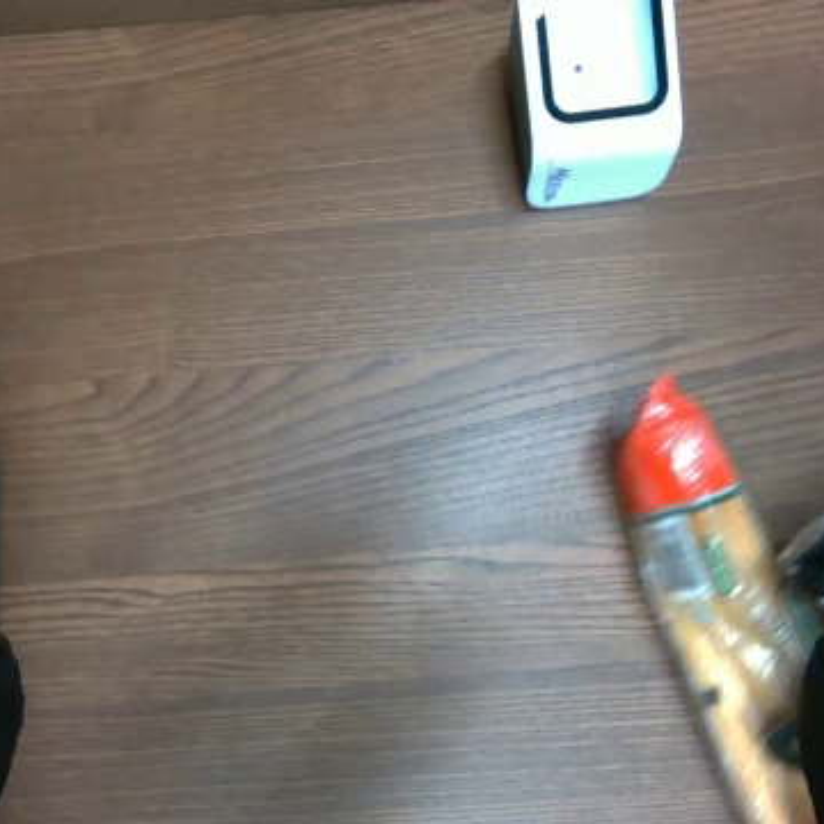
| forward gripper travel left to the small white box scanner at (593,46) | 0.405 m |
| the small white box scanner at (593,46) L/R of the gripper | right |
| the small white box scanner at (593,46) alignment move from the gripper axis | 0.111 m to the right; 0.075 m up |
